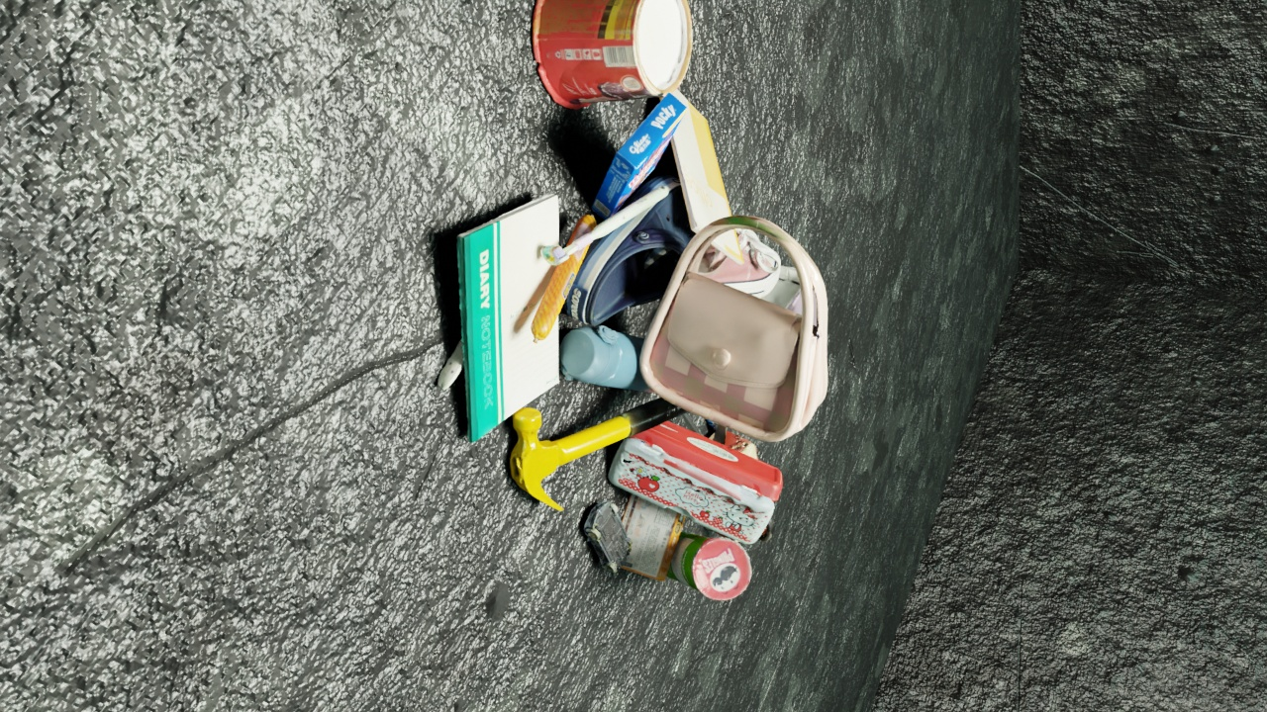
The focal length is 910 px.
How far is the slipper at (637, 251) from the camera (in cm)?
100.1
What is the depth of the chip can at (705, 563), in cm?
116.4
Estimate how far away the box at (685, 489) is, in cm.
111.5
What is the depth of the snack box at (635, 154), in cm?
92.3
